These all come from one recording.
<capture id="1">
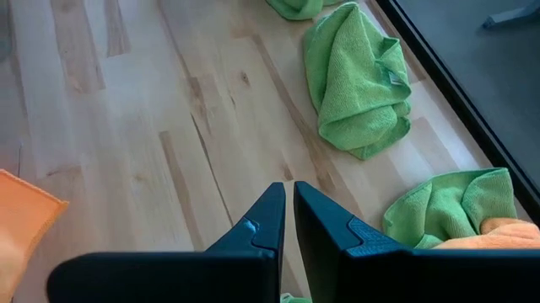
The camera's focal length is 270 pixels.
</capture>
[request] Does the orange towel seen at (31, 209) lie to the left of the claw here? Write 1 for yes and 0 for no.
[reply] 1
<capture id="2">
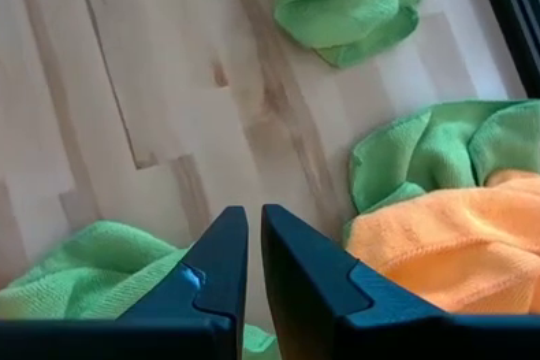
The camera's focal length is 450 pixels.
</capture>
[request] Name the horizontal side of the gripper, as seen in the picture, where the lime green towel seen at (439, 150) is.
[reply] Right.
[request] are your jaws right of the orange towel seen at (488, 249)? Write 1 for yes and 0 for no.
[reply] 0
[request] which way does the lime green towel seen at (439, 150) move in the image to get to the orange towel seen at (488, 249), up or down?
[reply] Down.
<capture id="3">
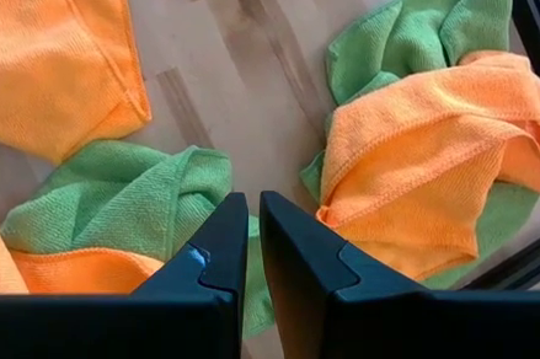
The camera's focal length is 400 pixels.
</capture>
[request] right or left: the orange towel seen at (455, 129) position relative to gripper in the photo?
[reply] Right.
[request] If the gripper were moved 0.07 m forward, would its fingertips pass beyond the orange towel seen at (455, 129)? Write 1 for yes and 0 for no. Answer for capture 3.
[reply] 0
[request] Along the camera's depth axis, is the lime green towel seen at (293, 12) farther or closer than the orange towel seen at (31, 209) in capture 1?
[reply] Farther.
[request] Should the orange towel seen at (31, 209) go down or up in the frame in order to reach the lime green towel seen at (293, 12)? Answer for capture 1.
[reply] Up.
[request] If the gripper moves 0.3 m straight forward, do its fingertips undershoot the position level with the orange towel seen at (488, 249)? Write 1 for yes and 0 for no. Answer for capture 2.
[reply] 0
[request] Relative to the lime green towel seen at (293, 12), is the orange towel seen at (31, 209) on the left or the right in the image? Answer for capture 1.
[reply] Left.
